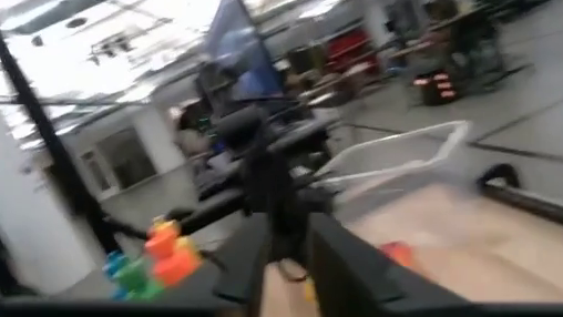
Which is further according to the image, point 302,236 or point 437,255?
point 437,255

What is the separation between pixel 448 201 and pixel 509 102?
4.359 m

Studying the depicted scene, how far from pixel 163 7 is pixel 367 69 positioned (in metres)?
3.431

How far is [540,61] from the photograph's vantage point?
5.259 m

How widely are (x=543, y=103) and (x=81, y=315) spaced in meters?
4.573

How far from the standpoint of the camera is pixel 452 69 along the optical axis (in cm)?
530.5

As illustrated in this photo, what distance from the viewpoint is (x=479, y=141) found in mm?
3544

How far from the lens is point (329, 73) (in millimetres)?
6116

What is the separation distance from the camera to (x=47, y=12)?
13.192 feet

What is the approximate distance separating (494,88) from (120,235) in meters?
5.396

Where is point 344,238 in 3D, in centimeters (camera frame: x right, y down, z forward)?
(1.5, 1.9, 8.6)

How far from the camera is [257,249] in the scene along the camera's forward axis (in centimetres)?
7.9

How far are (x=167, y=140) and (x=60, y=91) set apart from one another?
1.730 metres

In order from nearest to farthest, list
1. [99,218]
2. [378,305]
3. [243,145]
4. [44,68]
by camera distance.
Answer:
[378,305] < [243,145] < [99,218] < [44,68]

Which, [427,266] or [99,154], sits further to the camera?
[99,154]

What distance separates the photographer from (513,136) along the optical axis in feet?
10.895

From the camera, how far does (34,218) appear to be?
12.102 feet

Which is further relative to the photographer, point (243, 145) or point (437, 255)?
point (437, 255)

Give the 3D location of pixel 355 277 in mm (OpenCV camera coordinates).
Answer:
(14, 22, 68)

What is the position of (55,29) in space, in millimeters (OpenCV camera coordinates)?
(-2911, -1668, 4442)

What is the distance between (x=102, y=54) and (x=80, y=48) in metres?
0.318

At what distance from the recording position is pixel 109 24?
204.42 inches

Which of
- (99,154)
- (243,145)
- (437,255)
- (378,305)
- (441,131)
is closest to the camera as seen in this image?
(378,305)
